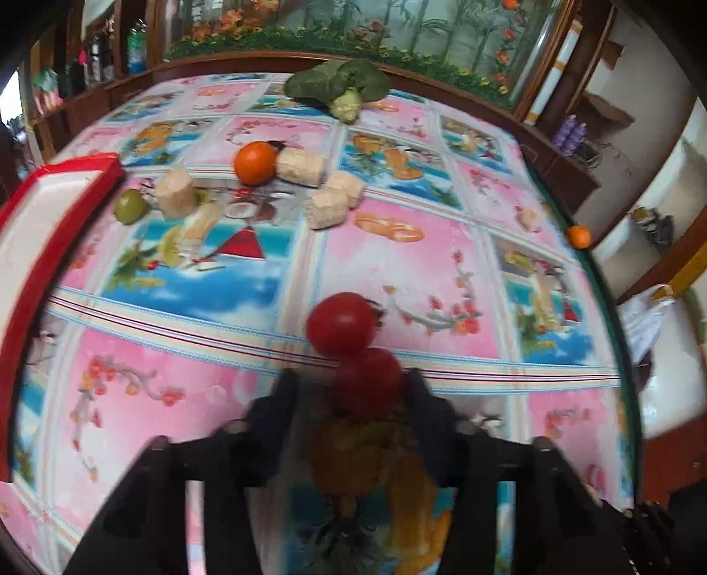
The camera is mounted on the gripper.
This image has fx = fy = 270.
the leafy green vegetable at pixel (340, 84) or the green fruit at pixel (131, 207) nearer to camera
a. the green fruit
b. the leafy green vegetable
a
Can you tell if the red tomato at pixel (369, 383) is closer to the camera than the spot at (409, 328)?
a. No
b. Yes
b
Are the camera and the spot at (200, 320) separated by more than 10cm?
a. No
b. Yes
b
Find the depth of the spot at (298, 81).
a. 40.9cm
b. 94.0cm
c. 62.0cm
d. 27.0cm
d
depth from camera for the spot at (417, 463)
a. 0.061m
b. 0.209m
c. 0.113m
c
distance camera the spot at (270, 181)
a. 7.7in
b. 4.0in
a
